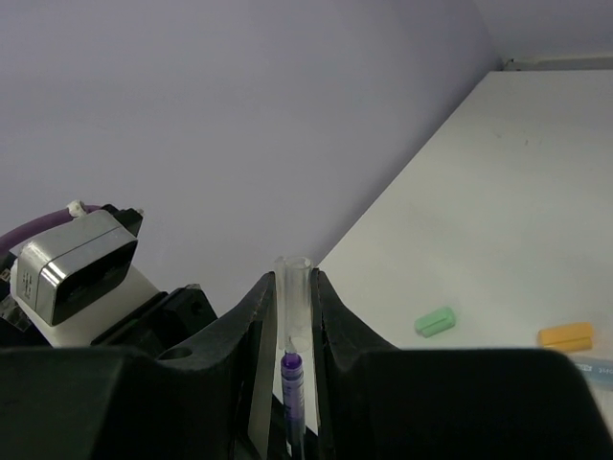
The surface at <478, 346> lies at roughly 402 millimetres from the camera.
From the viewpoint of this photo, the surface at <571, 168> is 453 millimetres away.
As for the surface at <223, 429> and the surface at <233, 182>, the farther away is the surface at <233, 182>.
